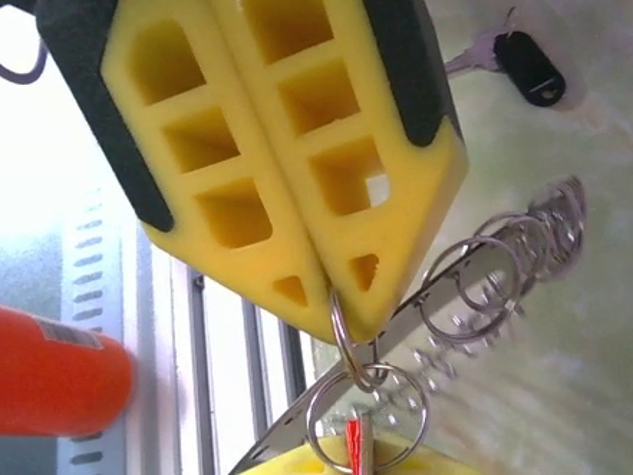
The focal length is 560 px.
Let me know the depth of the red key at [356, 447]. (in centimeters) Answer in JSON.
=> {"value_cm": 7.6}
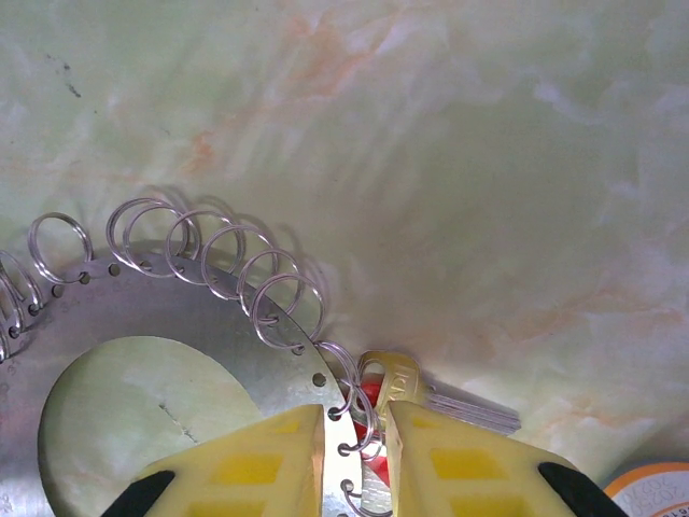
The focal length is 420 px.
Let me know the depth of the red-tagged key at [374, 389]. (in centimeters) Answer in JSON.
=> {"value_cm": 13.1}
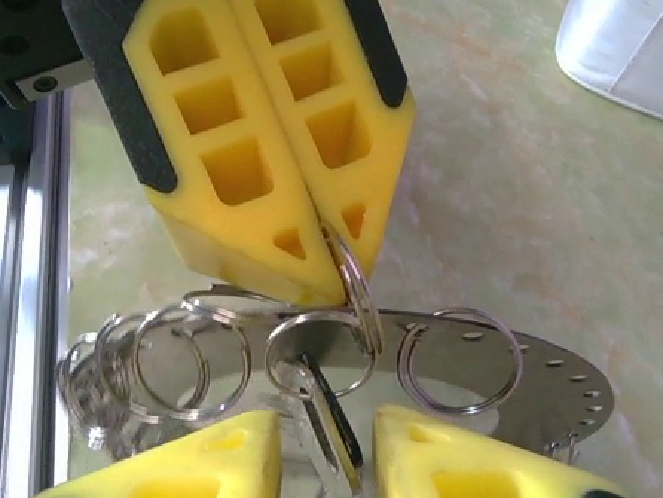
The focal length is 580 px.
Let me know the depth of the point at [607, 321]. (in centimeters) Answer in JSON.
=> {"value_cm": 31.8}
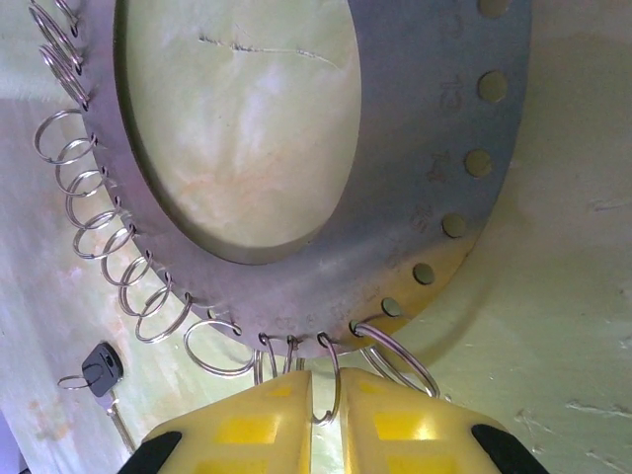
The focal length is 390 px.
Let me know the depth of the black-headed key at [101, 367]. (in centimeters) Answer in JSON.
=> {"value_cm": 20.0}
